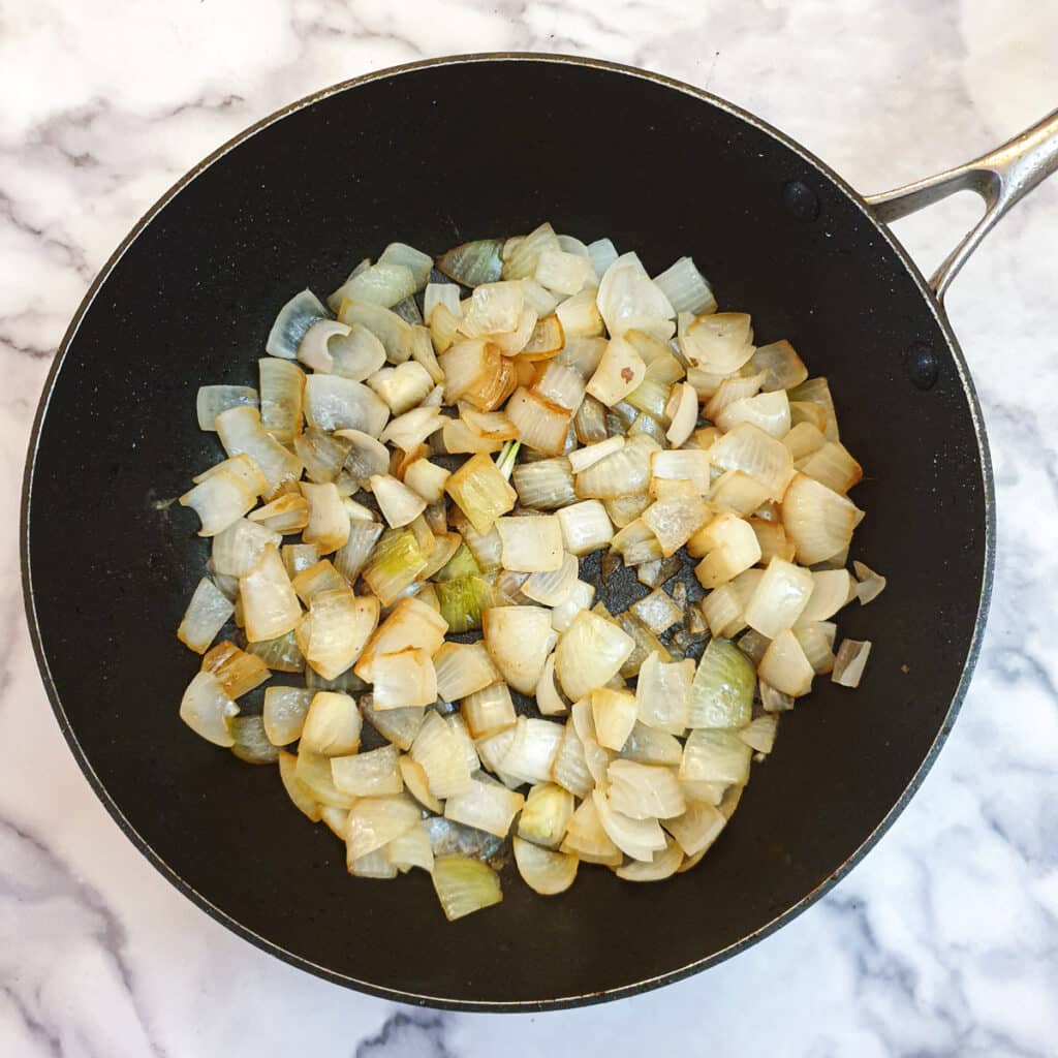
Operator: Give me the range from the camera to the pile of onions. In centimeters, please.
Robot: 49 centimeters
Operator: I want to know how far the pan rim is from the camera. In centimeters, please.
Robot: 44 centimeters
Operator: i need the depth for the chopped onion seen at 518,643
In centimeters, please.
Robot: 48 centimeters
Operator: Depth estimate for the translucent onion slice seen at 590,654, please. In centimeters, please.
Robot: 47 centimeters
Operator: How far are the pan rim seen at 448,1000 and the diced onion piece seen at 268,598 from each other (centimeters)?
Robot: 13 centimeters
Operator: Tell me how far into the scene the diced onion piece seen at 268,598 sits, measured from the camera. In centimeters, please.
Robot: 48 centimeters
